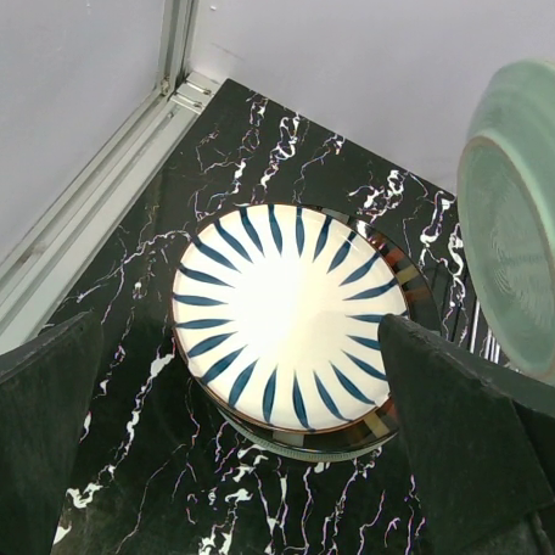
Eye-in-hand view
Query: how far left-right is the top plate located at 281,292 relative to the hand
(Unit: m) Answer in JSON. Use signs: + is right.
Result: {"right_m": 0.028}
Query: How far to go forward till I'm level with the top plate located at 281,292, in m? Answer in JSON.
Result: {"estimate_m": 0.163}
